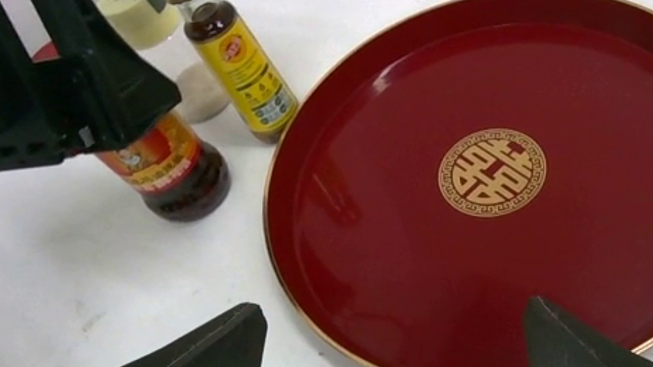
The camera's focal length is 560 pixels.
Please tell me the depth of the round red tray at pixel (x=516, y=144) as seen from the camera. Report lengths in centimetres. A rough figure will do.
~37 centimetres.
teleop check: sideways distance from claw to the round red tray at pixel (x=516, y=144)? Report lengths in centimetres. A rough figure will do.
Right by 8 centimetres.
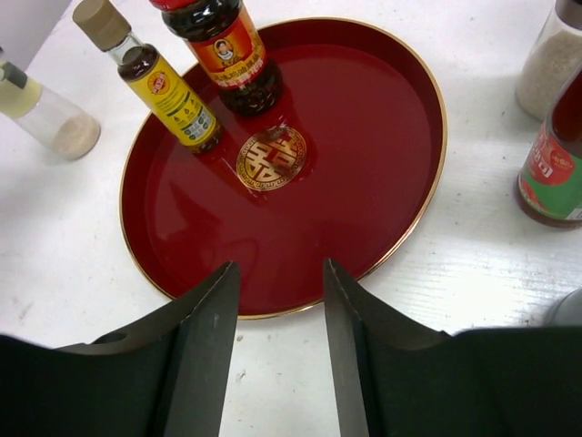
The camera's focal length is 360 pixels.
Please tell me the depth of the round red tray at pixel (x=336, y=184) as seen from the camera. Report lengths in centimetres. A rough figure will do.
~30 centimetres.
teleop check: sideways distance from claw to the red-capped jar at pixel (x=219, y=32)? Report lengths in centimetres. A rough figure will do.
Left by 5 centimetres.
